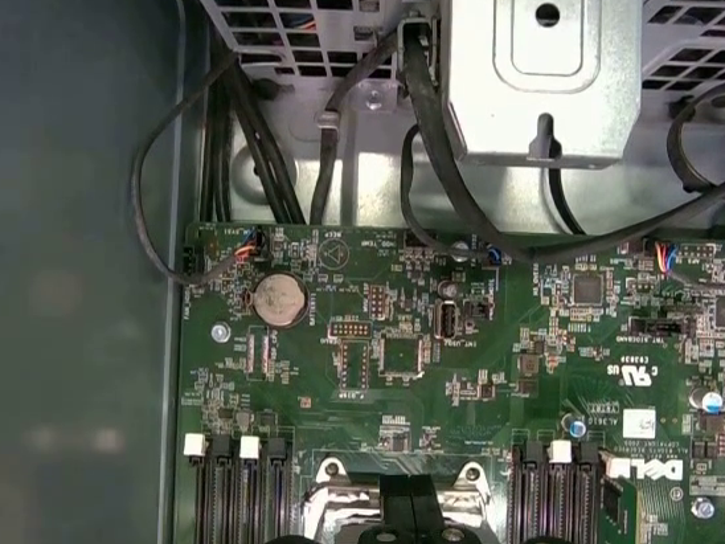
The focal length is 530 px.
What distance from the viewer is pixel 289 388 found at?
0.21 metres

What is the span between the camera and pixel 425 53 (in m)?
0.15

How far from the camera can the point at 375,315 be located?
0.21m

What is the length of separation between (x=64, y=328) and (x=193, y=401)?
81 mm

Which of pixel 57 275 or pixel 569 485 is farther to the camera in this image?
pixel 569 485

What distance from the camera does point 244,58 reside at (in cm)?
20.5

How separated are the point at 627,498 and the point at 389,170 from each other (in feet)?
0.51

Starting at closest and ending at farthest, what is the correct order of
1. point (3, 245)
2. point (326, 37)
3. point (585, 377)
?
point (3, 245) → point (326, 37) → point (585, 377)

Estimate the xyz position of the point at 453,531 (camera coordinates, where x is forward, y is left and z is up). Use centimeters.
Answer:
(10.9, -1.9, -5.5)

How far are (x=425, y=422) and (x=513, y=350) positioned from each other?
0.05 meters

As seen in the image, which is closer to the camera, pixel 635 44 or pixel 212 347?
pixel 635 44

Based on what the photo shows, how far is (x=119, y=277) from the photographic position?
0.17m

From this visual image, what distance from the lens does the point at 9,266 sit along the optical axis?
11.7 cm

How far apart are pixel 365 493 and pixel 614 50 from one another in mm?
169

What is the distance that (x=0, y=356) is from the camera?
11.5 cm

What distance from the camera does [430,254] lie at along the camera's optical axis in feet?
0.69

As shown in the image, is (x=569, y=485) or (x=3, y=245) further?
(x=569, y=485)

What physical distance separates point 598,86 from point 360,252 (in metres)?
0.11

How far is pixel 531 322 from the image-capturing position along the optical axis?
20.8 cm

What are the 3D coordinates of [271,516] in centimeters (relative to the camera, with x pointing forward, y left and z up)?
(20.4, 3.5, -9.6)

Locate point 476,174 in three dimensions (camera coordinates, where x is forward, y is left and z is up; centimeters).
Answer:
(22.4, -4.9, 4.2)

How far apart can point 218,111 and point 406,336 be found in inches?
4.91

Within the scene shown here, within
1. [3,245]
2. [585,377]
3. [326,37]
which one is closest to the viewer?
[3,245]
